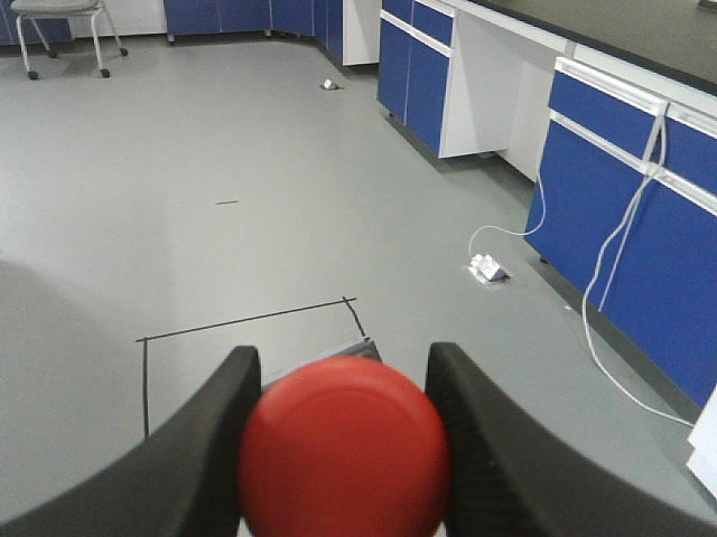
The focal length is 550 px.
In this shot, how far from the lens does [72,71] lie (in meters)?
3.621

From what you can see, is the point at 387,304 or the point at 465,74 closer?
the point at 387,304

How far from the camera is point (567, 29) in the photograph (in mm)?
1451

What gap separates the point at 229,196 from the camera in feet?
7.382

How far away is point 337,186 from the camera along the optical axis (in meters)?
2.335

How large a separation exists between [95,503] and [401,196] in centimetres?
222.6

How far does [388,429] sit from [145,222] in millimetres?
2128

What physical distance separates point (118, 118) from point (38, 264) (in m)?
1.325

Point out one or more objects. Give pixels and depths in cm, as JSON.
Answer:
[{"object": "red switch", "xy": [344, 459], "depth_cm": 9.1}]

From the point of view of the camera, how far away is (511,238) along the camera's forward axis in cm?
200.7

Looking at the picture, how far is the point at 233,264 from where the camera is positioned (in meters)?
1.859

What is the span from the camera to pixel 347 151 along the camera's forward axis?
8.595 feet

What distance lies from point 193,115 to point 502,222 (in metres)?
1.776

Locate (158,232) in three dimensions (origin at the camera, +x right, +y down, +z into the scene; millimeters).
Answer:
(-689, -44, 2024)

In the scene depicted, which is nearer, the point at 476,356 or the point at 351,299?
the point at 476,356

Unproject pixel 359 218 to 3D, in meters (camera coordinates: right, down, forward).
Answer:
(0.046, -0.098, 2.115)

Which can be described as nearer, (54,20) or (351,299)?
(351,299)

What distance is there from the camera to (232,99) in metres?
3.210
